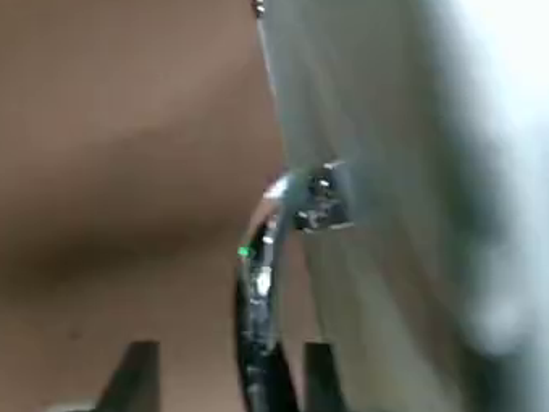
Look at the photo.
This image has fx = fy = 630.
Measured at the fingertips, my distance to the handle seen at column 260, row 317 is 0.020 m.
